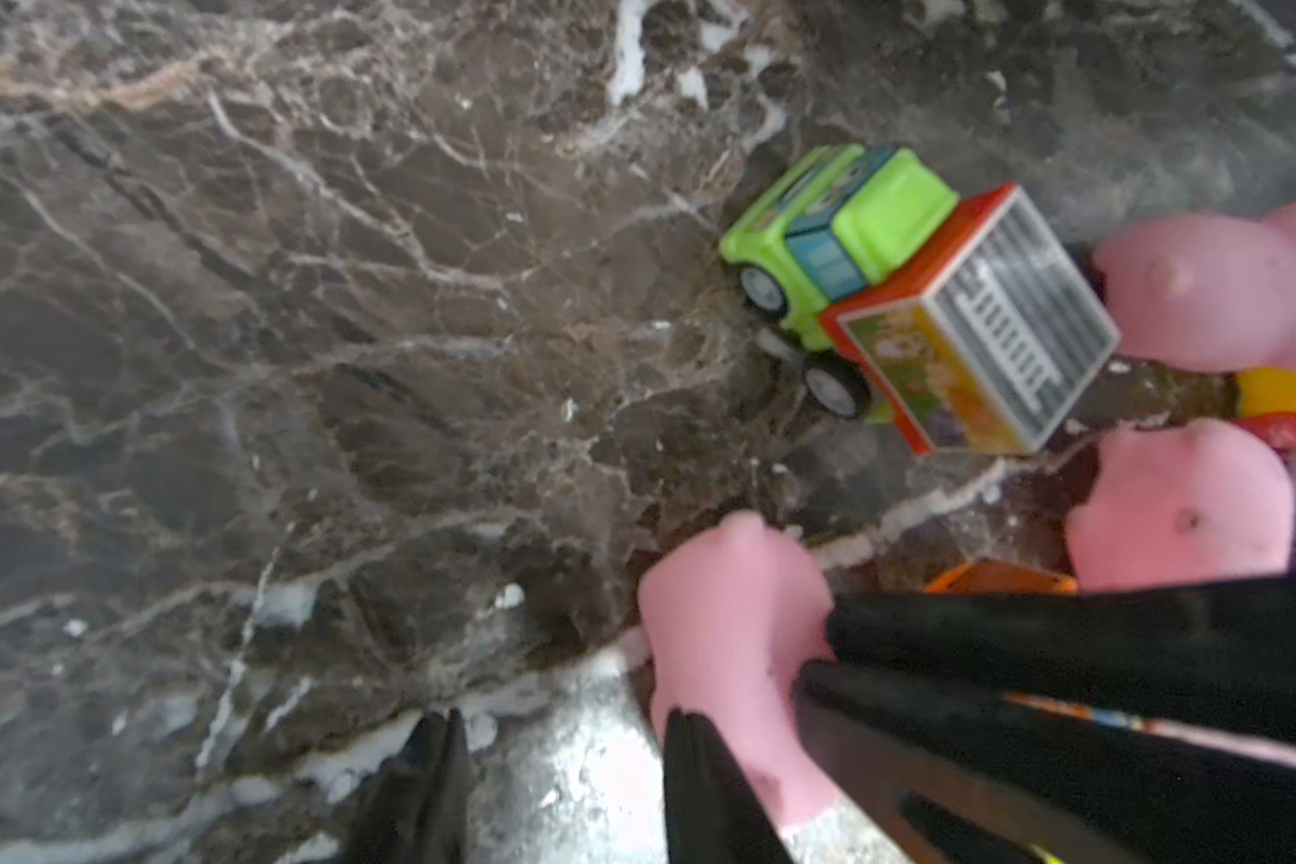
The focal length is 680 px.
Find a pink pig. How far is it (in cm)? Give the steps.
Location: (1219, 293)
Opposite edges: (1212, 214), (1231, 370)
Span in the image = sqrt((1231 - 1212)^2 + (370 - 214)^2) = 157 px
Physical span: about 3.1 cm
Depth = focal length * physical span / span in the image = 680 * 3.1 / 157 = 13.4 cm
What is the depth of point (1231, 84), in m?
0.175
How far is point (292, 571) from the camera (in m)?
0.104
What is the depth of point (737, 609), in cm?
10.4
